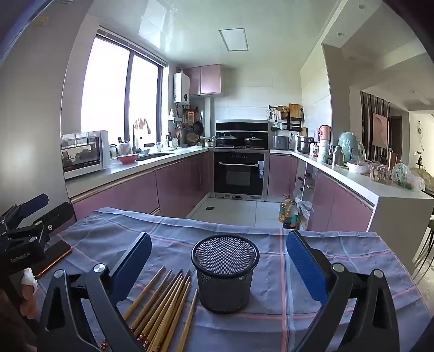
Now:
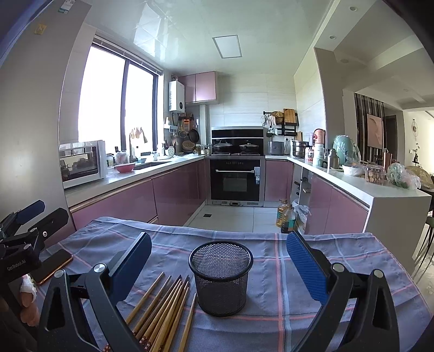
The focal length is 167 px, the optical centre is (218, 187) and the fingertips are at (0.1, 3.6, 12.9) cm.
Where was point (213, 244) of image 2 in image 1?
[217, 238]
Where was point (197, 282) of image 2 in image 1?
[199, 277]
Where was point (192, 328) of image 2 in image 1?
[193, 325]
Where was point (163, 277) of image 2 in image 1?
[163, 271]
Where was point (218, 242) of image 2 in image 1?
[222, 236]
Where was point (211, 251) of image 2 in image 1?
[214, 246]
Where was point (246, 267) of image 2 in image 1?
[252, 264]
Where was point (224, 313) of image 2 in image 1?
[226, 310]
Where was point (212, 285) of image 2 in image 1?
[215, 281]
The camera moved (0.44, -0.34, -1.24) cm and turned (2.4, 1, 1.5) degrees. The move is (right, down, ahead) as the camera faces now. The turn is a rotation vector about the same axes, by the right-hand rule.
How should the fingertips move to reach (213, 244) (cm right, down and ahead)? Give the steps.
Match in image 1: (217, 238)
Lens distortion: small
With the camera's turn undone = (217, 238) rotated by (-2.4, -1, -1.5) degrees = (215, 246)
Shift in x = 215 - 213 = 2 px, too small to triangulate
Depth ≈ 24.4 cm
Right of the camera ≈ -0.6 cm
Down from the camera ≈ 8.8 cm
Offset = (right, down, depth) - fingertips = (-0.6, 8.8, 24.4) - (0.1, 3.6, 12.9) = (-0.7, 5.2, 11.5) cm
Between the fingers? no
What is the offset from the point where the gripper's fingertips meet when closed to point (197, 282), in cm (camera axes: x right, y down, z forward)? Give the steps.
Match in image 1: (199, 277)
Lens distortion: too large to triangulate
Depth ≈ 19.7 cm
Right of the camera ≈ -2.7 cm
Down from the camera ≈ 12.7 cm
Offset = (right, down, depth) - fingertips = (-2.7, 12.7, 19.7) - (0.1, 3.6, 12.9) = (-2.8, 9.1, 6.8) cm
Between the fingers? no
